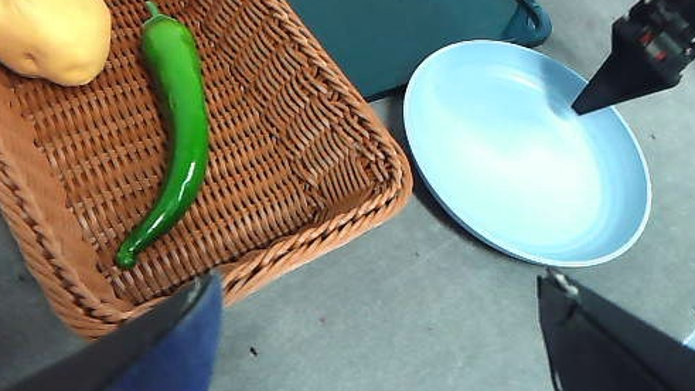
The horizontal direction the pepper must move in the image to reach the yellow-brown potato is left.
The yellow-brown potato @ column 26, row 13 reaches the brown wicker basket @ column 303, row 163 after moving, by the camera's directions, 138 mm to the right, 80 mm down and 68 mm forward.
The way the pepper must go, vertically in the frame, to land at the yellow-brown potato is up.
